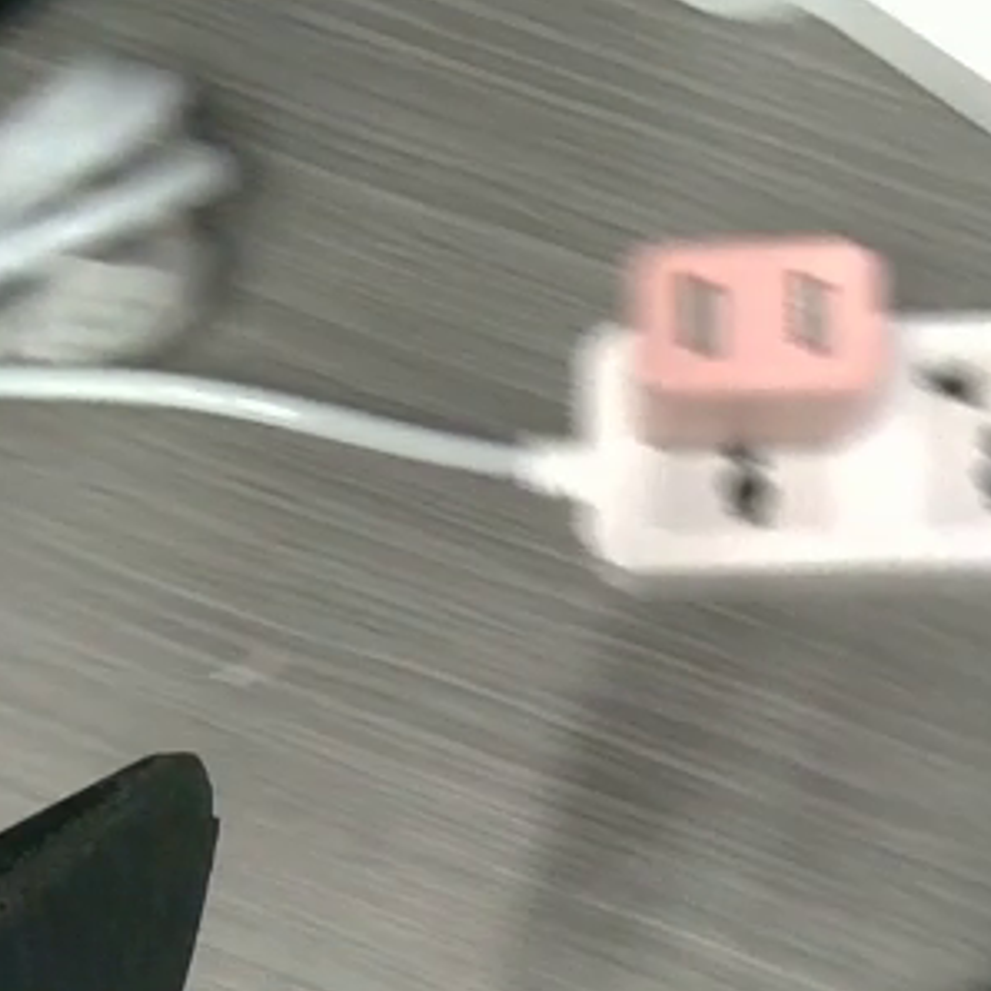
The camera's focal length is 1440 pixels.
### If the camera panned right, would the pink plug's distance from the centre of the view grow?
no

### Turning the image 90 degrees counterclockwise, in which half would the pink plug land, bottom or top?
top

